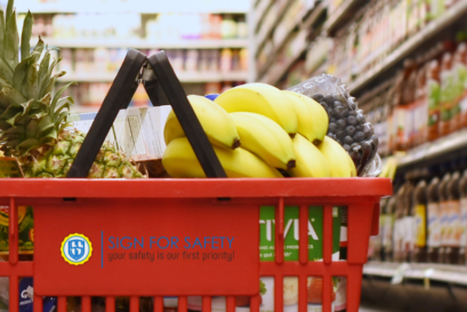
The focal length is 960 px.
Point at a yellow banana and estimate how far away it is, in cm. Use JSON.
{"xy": [228, 158], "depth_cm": 77.7}
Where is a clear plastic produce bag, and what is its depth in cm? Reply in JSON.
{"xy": [344, 121], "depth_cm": 97.3}
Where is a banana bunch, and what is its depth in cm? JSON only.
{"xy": [259, 137], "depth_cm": 77.7}
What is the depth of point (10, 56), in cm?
81.2
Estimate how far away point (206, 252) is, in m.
0.72
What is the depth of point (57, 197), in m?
0.70
